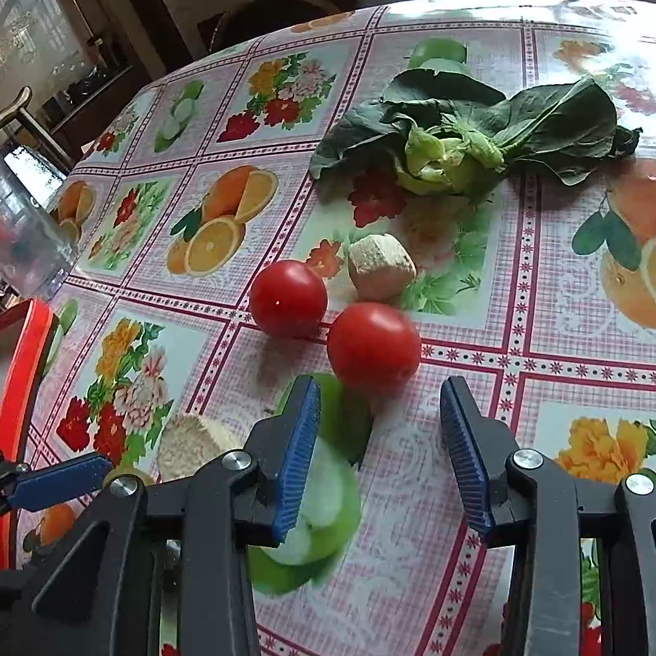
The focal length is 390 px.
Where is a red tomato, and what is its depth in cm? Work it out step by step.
Location: (286, 291)
Opposite edges: (249, 297), (327, 298)
Span in the image = √((327 − 249)² + (298 − 297)²) = 78 px
Real span ≈ 3.1 cm
Distance = focal length × real span / span in the image = 390 × 3.1 / 78 = 15.5 cm
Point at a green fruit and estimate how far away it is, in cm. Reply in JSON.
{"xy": [430, 49], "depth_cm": 24.2}
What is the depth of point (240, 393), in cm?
15.3
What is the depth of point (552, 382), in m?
0.120
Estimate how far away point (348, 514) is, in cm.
11.2
